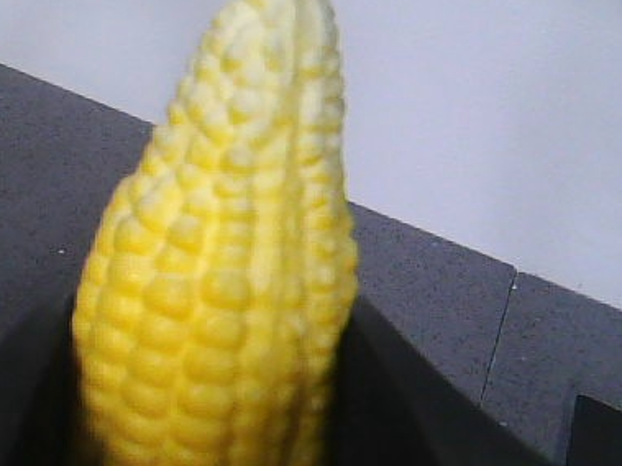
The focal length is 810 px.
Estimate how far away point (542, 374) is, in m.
0.603
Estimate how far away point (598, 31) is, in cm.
55.7
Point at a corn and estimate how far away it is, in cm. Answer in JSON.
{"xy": [219, 283], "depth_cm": 9.1}
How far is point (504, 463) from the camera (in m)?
0.075
